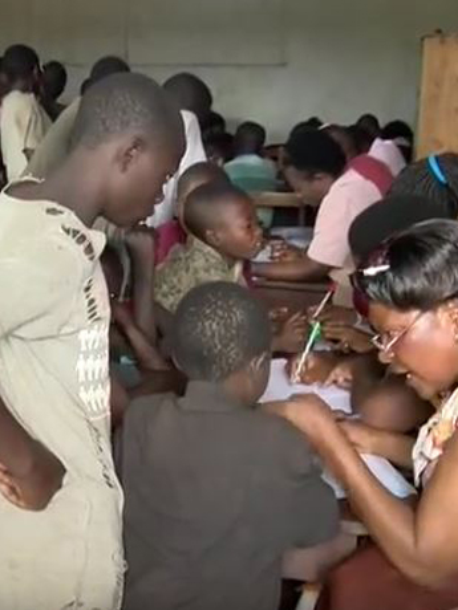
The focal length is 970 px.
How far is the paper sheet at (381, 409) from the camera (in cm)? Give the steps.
Endpoints: (260, 401), (419, 401)
True size ≈ 34.0 cm
Size in pixels = 419 - 260 = 159 px
Distance from the camera = focal length * true size / size in pixels = 970 * 34.0 / 159 = 207.4 cm
